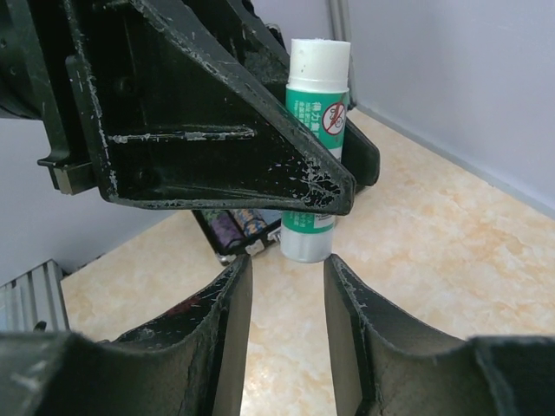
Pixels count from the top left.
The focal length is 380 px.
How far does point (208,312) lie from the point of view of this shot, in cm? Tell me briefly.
The depth of point (208,312) is 8.9 cm.
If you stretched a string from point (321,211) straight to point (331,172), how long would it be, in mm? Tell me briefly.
Taking depth into account, point (321,211) and point (331,172) are 13 mm apart.
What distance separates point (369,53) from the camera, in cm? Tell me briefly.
Looking through the camera, point (369,53) is about 76.3 cm away.
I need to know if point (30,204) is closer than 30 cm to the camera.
no
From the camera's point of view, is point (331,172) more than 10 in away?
no
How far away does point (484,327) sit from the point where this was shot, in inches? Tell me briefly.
The distance between the lens and point (484,327) is 18.3 in.
